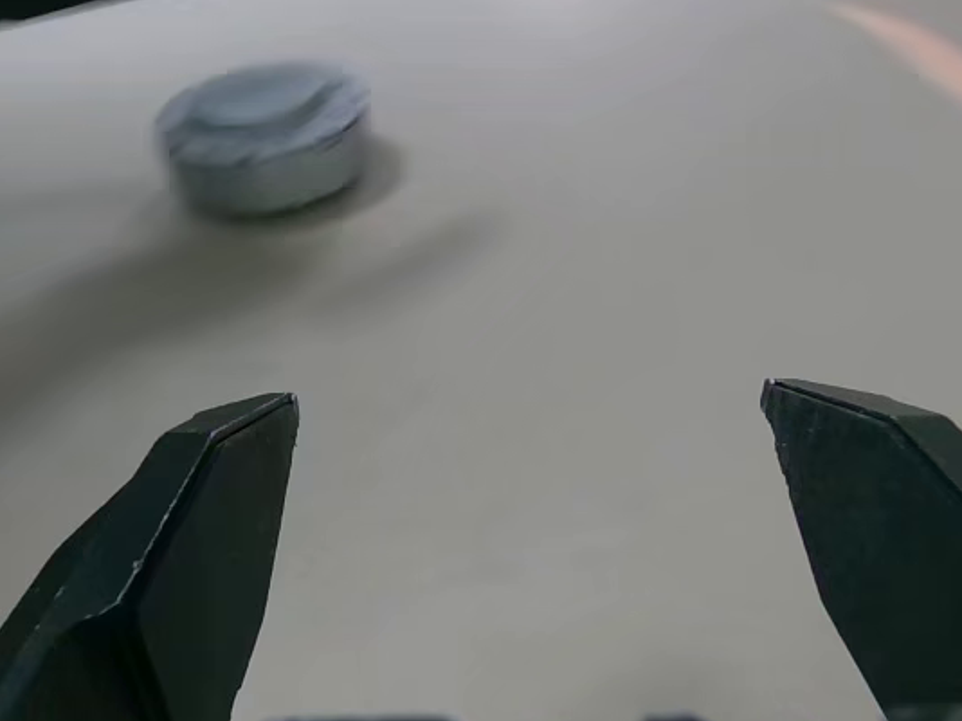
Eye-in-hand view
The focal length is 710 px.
(1) Width across the motor housing, please.
1: 52.7 centimetres 2: 8.3 centimetres 3: 28.4 centimetres 4: 15.3 centimetres
Solution: 2
(2) Work out how far the lid is from the camera's viewpoint.
1: 29.5 centimetres 2: 95.5 centimetres 3: 53.1 centimetres 4: 171.8 centimetres
Solution: 1
(3) Now find how far the motor housing is from the lid.
1: 6.1 centimetres 2: 3.9 centimetres
Solution: 2
